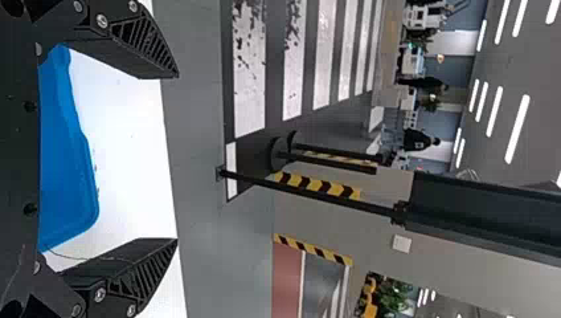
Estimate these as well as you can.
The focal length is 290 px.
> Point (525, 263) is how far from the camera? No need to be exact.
6 ft
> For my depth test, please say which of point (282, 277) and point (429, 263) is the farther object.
Point (282, 277)
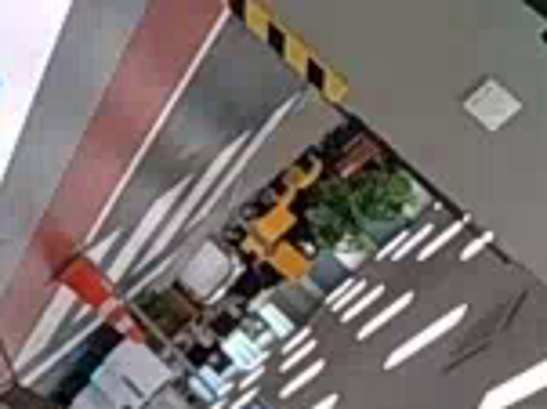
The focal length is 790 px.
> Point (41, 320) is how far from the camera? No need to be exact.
19 ft
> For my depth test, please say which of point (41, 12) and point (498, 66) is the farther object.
Point (498, 66)
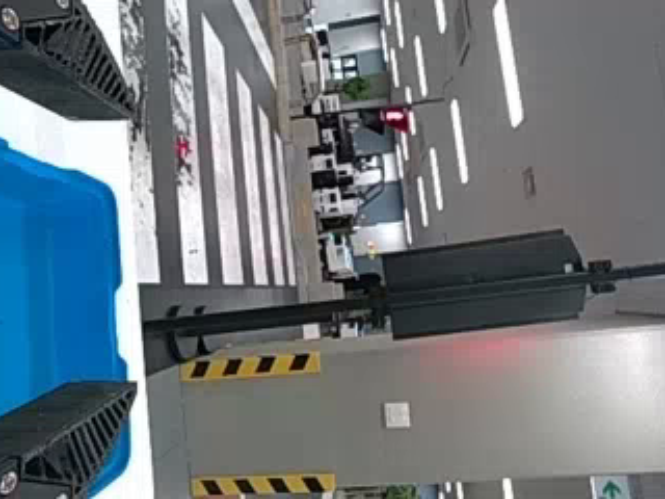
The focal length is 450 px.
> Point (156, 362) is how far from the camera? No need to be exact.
7 ft
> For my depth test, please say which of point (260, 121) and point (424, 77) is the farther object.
Point (424, 77)
